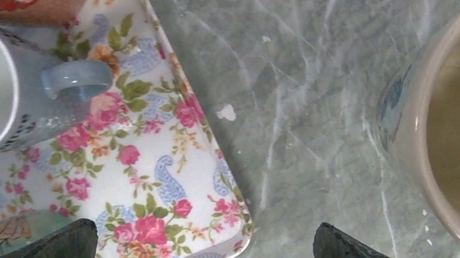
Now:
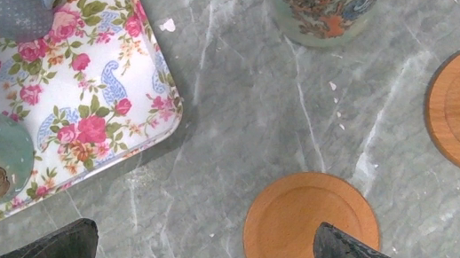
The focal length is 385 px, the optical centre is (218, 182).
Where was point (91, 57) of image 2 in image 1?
[140, 149]
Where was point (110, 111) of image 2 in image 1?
[169, 212]
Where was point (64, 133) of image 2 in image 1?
[121, 232]
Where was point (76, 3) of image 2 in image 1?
[115, 83]
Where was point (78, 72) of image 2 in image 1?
[128, 166]
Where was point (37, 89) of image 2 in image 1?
[84, 182]
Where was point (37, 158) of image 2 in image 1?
[97, 255]
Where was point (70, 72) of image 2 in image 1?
[119, 166]
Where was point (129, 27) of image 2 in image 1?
[181, 114]
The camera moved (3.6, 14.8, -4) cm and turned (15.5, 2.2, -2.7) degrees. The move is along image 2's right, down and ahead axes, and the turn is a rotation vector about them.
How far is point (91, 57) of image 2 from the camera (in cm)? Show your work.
Same point in image 1: (140, 149)
Lens distortion: small
Without the rotation = (140, 149) rotated by (-15.5, -2.2, 2.7) degrees = (123, 250)
Parallax in y = 250 - 57 = 193 px
Pixels from centre = 250 - 182 = 68 px
Depth = (focal length * move down - pixels from centre * move ahead) / parallax = (385 * 14.8 - 68 * (-4)) / 193 = (5698 - (-272)) / 193 = 5970 / 193 = 30.9 cm
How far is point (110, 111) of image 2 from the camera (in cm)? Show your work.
Same point in image 1: (169, 212)
Lens distortion: small
Without the rotation = (169, 212) rotated by (-15.5, -2.2, 2.7) degrees = (146, 319)
Parallax in y = 319 - 111 = 208 px
Pixels from centre = 319 - 182 = 137 px
Depth = (focal length * move down - pixels from centre * move ahead) / parallax = (385 * 14.8 - 137 * (-4)) / 208 = (5698 - (-548)) / 208 = 6246 / 208 = 30.0 cm
